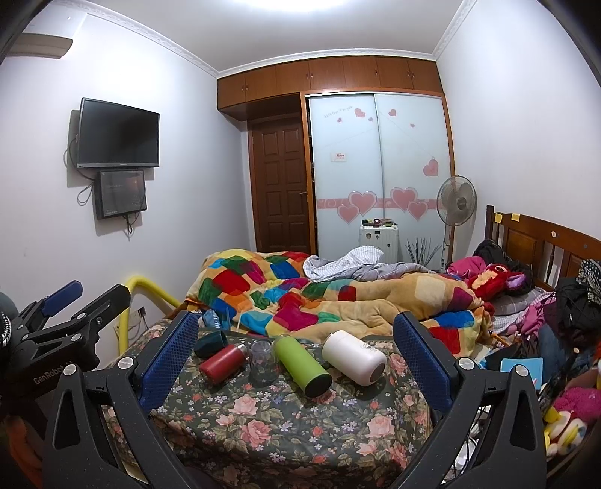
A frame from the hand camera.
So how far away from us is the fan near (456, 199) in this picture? 153.5 centimetres
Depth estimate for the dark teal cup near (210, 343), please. 53.9 centimetres
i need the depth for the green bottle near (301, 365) 44.7 centimetres
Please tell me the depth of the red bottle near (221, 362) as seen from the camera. 47.5 centimetres
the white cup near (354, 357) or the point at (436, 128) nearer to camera the white cup near (354, 357)
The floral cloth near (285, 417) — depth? 37.2 centimetres
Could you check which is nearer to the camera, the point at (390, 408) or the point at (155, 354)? the point at (155, 354)
